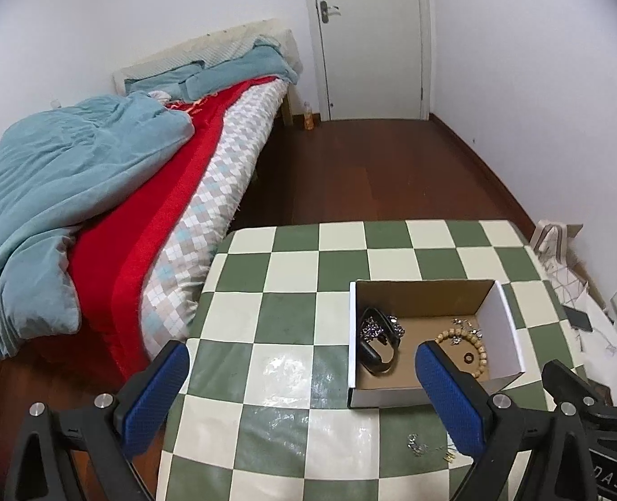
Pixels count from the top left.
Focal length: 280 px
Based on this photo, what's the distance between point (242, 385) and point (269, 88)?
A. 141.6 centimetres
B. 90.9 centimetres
A
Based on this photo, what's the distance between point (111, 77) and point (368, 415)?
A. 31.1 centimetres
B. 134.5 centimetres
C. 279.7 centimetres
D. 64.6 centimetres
C
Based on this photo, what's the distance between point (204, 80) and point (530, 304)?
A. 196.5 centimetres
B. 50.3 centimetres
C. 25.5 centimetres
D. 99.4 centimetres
A
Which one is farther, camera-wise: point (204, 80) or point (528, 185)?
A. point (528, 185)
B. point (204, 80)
B
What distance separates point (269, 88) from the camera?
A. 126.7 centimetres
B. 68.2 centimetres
A
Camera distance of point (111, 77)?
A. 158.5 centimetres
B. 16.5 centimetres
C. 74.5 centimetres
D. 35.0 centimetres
A
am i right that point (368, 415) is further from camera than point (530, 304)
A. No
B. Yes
A
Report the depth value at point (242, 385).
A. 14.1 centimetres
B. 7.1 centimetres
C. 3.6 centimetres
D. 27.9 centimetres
D
